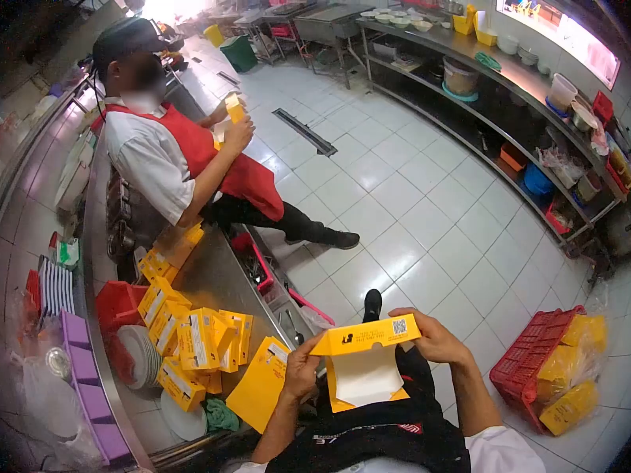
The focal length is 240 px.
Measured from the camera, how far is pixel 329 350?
0.367m

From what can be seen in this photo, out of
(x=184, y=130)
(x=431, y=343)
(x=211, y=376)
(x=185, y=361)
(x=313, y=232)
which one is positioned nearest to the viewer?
(x=431, y=343)

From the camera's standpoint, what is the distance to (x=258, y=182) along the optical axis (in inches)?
37.53

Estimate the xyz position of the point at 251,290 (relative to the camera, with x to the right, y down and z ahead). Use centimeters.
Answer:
(-20.5, 17.2, 74.8)

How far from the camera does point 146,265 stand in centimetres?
80.8

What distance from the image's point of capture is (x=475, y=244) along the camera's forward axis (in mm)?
1331

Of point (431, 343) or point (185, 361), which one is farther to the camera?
point (185, 361)

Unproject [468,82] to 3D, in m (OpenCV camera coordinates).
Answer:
(1.102, -1.110, 1.214)

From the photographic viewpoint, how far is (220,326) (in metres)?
0.577

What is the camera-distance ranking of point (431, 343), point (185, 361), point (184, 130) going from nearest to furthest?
point (431, 343) → point (185, 361) → point (184, 130)

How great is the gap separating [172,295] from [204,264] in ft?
0.558

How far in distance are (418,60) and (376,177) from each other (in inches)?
48.40

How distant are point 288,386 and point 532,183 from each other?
6.498ft

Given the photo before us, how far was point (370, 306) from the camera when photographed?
1.384 m

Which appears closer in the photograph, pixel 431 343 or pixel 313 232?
pixel 431 343

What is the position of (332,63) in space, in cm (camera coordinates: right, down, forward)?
(18.2, -184.1, 210.0)

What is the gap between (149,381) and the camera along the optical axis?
1.715 feet

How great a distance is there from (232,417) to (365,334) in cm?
55.1

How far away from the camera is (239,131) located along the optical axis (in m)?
0.664

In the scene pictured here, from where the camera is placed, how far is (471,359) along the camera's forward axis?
0.315 m

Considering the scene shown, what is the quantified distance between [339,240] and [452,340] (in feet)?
4.201

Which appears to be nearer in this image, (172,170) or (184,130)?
(172,170)

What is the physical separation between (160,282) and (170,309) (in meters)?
0.115
